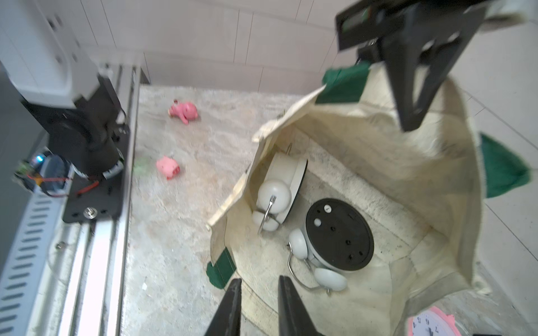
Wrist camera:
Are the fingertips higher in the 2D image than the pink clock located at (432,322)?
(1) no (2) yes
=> (2)
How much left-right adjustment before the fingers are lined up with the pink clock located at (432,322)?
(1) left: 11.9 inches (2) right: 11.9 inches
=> (2)
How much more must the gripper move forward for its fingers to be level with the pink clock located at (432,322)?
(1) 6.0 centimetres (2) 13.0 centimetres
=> (2)
